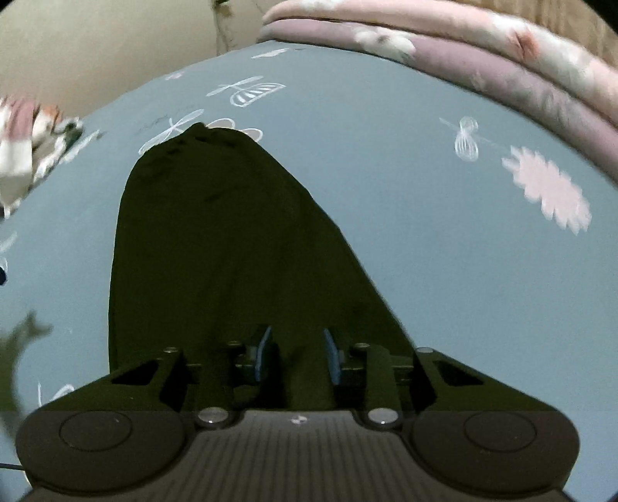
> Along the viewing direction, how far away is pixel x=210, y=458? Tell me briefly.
Pixel x=210, y=458 is at a depth of 0.041 m.
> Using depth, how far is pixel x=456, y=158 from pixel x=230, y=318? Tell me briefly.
As the crow flies, pixel x=456, y=158 to pixel x=230, y=318 is 0.309 m.
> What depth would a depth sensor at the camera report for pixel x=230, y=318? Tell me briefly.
Along the camera's viewing axis, pixel x=230, y=318 is 0.169 m out.
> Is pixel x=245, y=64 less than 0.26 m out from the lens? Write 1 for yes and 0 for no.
0
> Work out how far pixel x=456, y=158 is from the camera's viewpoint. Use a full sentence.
The distance from the camera to pixel x=456, y=158 comes out to 0.297 m.
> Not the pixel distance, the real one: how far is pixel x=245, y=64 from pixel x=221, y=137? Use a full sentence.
Measured in 3D, the distance from pixel x=245, y=64 to pixel x=221, y=137 is 0.454 m.
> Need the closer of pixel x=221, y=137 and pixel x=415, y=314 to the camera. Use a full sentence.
From the camera's viewpoint, the closer of pixel x=221, y=137 and pixel x=415, y=314 is pixel x=415, y=314.
